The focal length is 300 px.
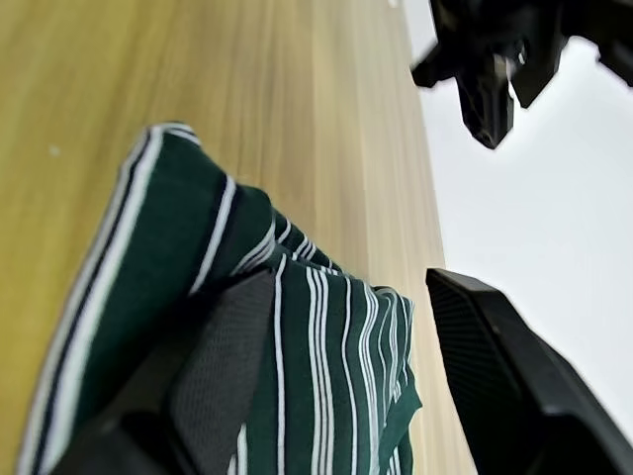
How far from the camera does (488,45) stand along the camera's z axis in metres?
0.18

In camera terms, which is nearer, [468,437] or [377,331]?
[468,437]

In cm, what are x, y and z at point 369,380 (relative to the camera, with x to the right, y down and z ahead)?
(3.5, 9.0, 21.4)

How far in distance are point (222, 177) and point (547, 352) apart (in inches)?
3.60

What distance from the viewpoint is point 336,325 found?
191 mm

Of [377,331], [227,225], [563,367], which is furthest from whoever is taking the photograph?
[377,331]

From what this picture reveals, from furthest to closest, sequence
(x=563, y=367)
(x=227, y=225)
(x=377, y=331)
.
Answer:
(x=377, y=331)
(x=227, y=225)
(x=563, y=367)

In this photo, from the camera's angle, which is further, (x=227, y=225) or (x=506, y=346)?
(x=227, y=225)

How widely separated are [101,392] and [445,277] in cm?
9.4

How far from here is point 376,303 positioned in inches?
9.87

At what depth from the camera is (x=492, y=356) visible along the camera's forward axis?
6.2cm

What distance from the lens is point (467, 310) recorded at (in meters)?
0.07

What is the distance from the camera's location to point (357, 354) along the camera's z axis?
205 mm

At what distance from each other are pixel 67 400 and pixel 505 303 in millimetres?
104

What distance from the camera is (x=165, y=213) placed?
0.263ft

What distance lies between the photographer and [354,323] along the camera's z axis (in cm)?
20.8

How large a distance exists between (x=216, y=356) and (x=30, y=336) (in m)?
0.07

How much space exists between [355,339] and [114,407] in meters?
0.17

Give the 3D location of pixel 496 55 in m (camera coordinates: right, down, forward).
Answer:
(0.109, -0.123, 0.187)

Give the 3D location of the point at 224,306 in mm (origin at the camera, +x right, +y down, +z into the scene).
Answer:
(-22, 12, 69)

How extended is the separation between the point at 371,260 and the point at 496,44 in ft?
0.65

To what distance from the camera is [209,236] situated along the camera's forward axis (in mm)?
86
